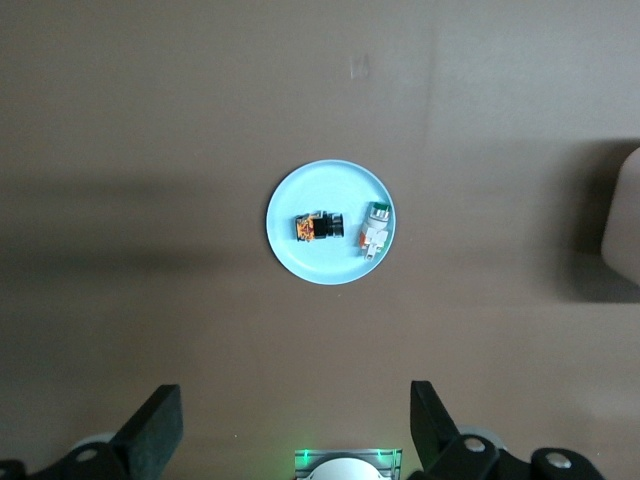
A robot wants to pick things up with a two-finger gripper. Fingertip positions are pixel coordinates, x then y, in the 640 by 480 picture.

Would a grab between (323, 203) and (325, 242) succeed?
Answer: Yes

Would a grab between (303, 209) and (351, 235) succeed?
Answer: No

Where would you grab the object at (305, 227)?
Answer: [[317, 204], [321, 242]]

